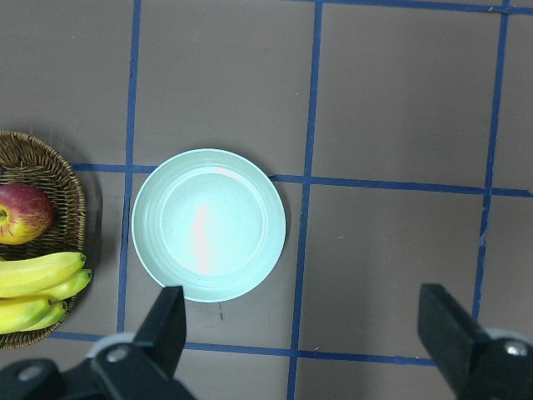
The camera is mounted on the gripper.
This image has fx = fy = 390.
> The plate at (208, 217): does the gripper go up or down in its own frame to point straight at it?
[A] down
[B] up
[A]
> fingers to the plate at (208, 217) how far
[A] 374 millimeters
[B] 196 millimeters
[A]
